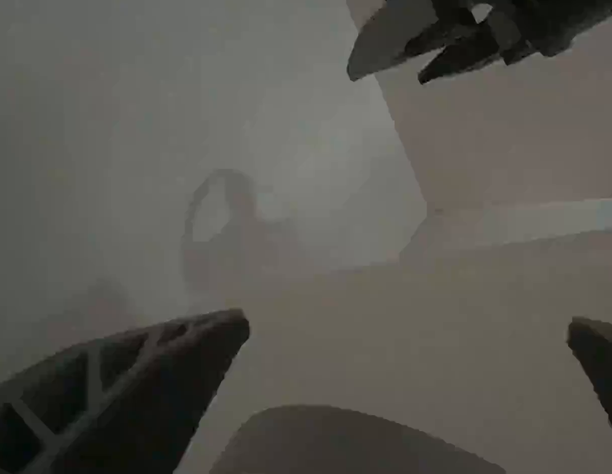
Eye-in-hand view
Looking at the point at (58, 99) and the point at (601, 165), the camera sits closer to the point at (58, 99).
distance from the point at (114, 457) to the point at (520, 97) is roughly 65.3 centimeters
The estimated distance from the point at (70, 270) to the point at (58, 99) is 13.6 centimeters.
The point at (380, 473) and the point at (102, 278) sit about 35.2 centimeters from each other.
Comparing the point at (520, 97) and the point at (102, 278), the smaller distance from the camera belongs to the point at (102, 278).
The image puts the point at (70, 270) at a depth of 41.2 centimeters.
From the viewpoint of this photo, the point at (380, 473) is 13.7 centimeters away.
